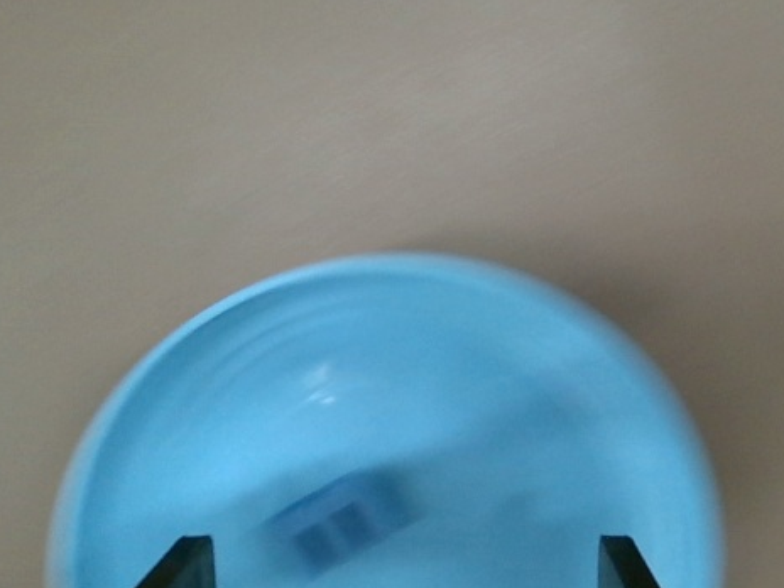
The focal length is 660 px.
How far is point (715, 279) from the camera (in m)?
0.217
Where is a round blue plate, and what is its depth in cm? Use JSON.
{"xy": [244, 381], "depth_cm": 20.4}
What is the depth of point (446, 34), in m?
0.205
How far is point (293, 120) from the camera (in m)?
0.205
